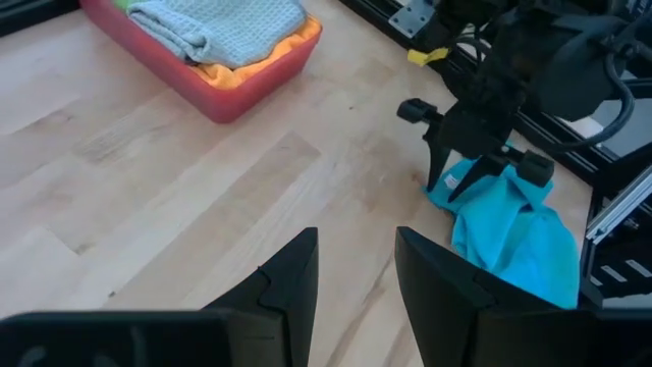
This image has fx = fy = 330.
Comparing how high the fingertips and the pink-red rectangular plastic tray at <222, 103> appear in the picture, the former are lower.
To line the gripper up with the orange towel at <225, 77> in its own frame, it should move 115 mm to the left and 45 mm up.
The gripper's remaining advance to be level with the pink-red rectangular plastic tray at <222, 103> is 265 mm.
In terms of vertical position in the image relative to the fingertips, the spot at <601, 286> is further down.
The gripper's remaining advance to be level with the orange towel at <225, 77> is 254 mm.
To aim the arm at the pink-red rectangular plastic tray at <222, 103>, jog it 125 mm to the left and 18 mm up.
